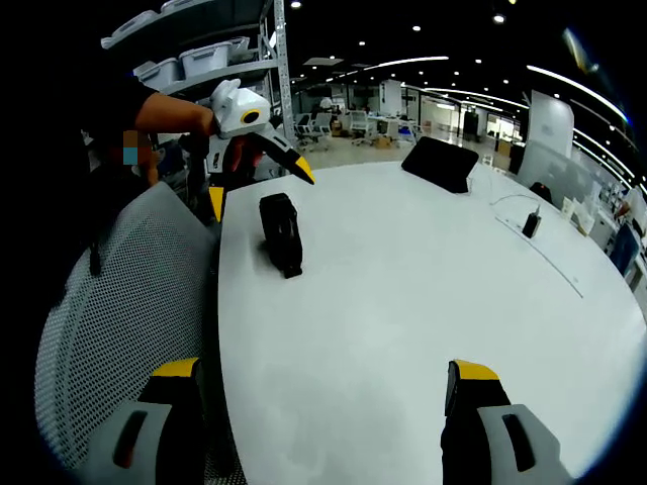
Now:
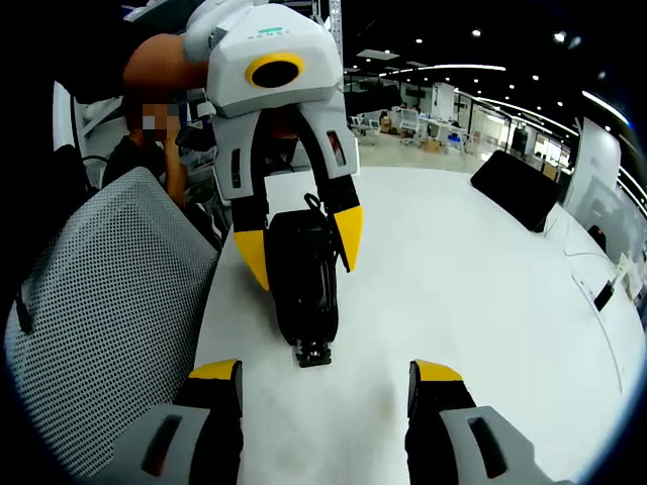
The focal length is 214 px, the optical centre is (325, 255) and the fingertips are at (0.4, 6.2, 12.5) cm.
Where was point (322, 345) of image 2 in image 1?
[296, 267]
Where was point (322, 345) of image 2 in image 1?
[296, 267]
